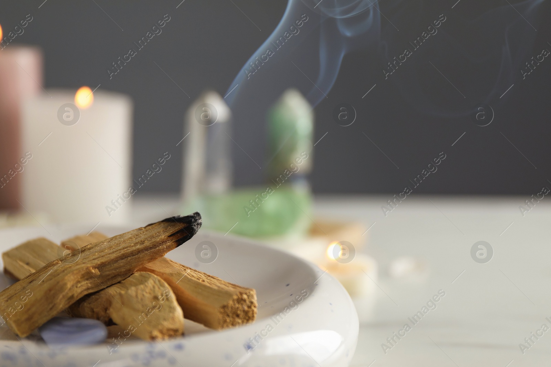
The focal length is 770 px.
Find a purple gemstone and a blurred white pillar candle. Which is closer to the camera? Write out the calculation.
Purple gemstone: at (73, 331), depth ~ 24.3 cm
Blurred white pillar candle: at (78, 156), depth ~ 50.2 cm
Depths: 24.3 < 50.2
Closer: purple gemstone
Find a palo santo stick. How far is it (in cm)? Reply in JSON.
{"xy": [206, 295], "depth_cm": 25.6}
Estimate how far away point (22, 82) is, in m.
0.542
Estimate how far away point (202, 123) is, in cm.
63.7
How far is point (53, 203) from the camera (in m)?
0.500
